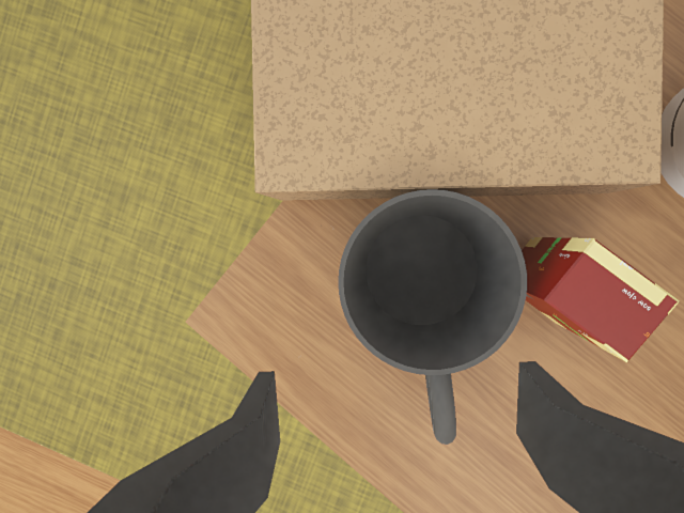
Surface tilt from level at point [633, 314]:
0 deg
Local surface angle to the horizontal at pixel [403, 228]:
0 deg
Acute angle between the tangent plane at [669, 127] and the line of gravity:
1 deg
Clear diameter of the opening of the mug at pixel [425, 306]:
7.1 centimetres
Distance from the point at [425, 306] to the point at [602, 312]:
10.0 centimetres
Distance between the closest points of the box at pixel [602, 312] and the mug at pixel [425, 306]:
0.4 centimetres
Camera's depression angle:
83 deg
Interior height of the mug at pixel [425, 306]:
6.9 centimetres
